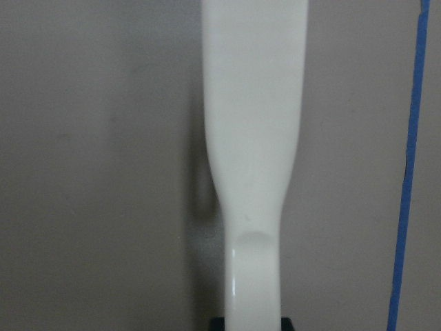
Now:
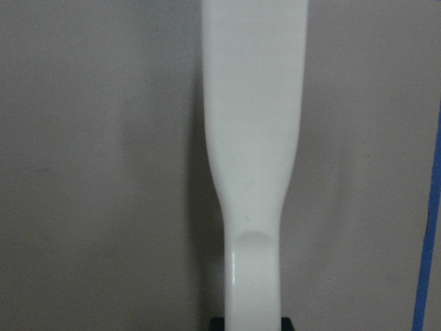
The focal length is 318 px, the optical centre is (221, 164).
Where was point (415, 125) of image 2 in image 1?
[394, 83]
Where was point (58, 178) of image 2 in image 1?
[77, 142]
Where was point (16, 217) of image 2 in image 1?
[40, 180]
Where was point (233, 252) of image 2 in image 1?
moved
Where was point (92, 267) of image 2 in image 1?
[112, 221]
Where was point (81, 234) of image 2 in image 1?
[100, 192]
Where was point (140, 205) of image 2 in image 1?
[152, 165]
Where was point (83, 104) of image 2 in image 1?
[96, 74]
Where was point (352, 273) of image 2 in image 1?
[341, 217]
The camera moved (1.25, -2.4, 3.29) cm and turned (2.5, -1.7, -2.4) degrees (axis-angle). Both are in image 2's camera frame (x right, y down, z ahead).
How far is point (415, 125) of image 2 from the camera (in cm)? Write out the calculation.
Match in image 1: (394, 83)
Lens distortion: small
With the camera's turn undone = (394, 83) rotated by (-2.5, 1.7, 2.4) degrees = (408, 104)
Parallax in y = 104 - 125 = -21 px
Pixels from centre = 104 - 164 = -60 px
Depth = (focal length × move down - pixels from centre × move ahead) / parallax = (318 × (-2.4) - (-60) × 3.29) / (-21) = (-763.2 - (-197.4)) / (-21) = -565.8 / (-21) = 26.9 cm
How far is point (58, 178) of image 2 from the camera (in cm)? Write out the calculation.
Match in image 1: (77, 142)
Lens distortion: small
With the camera's turn undone = (77, 142) rotated by (-2.5, 1.7, 2.4) degrees = (89, 150)
Parallax in x = 89 - 58 = 31 px
Pixels from centre = 89 - 221 = -132 px
Depth = (focal length × move right - pixels from centre × move ahead) / parallax = (318 × 1.25 - (-132) × 3.29) / 31 = (397.5 - (-434.28)) / 31 = 831.78 / 31 = 26.8 cm
